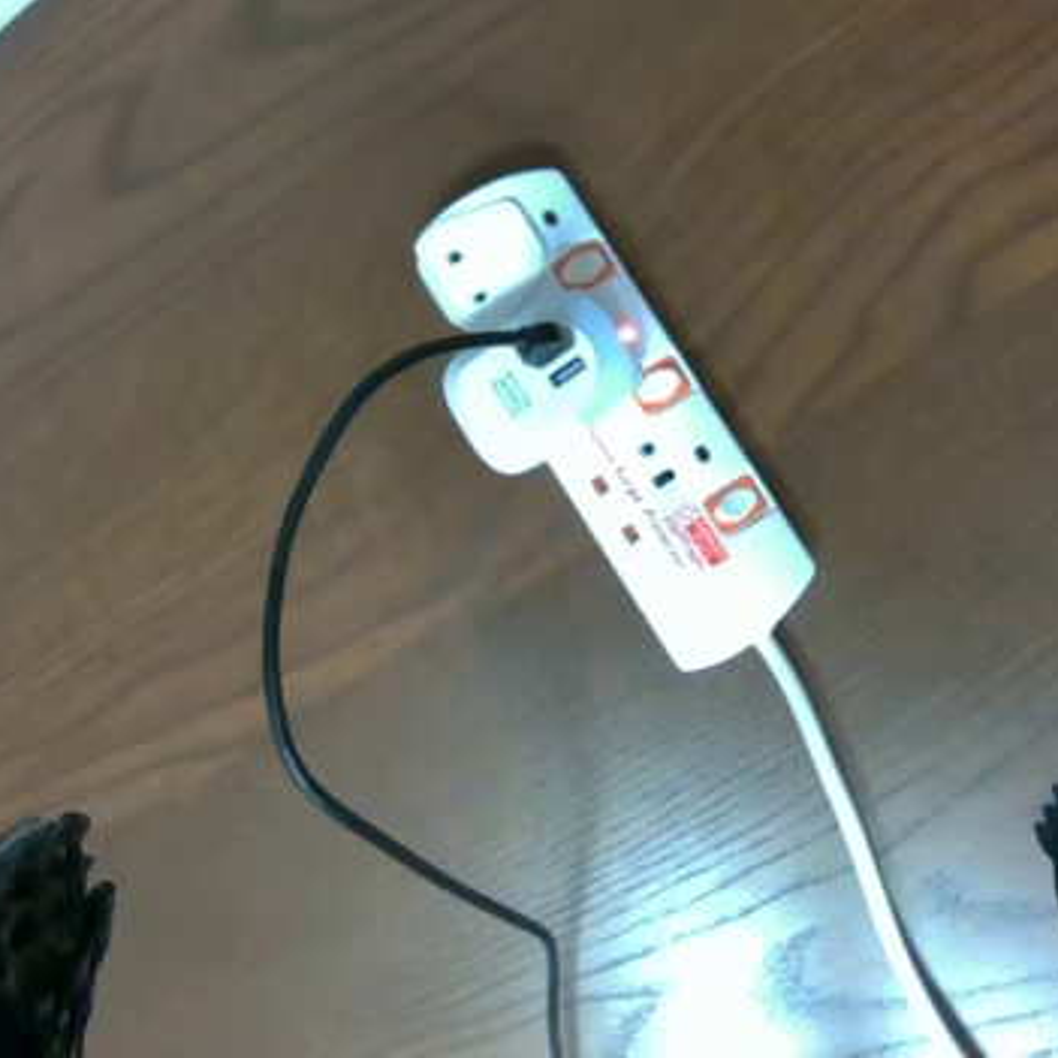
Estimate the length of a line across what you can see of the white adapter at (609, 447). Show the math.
Real span ≈ 20.4 cm
Endpoints: (450, 208), (745, 650)
Span in pixels = sqrt((745 - 450)^2 + (650 - 208)^2) = 531 px
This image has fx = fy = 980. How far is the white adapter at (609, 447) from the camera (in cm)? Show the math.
Distance = focal length * real span / span in pixels = 980 * 20.4 / 531 = 37.6 cm
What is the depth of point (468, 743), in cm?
42.7
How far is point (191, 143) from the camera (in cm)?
43.8
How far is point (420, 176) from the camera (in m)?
0.41
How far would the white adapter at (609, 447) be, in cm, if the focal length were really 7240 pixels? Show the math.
Distance = focal length * real span / span in pixels = 7240 * 20.4 / 531 = 278.1 cm
